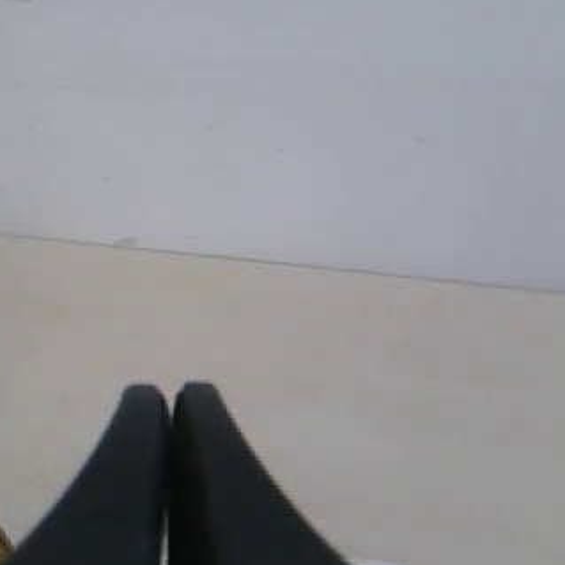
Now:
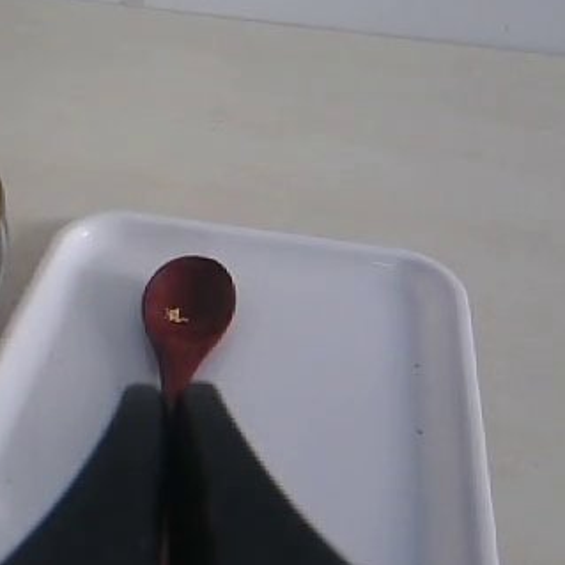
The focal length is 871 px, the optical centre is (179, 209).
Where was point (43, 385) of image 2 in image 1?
out of view
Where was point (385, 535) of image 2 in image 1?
out of view
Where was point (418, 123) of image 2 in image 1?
[393, 385]
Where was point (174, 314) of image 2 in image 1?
out of view
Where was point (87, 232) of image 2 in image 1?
hidden
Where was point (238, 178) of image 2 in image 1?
hidden
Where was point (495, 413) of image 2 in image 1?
out of view
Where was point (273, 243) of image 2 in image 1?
out of view
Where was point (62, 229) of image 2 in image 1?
hidden
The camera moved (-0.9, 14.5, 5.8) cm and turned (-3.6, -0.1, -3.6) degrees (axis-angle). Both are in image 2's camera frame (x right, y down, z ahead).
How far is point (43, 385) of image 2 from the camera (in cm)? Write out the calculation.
Same point in image 1: out of view, so can't triangulate
Depth by eye ≈ 36.5 cm
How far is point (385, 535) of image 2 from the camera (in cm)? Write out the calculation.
Same point in image 1: out of view, so can't triangulate
Depth by eye ≈ 30.8 cm
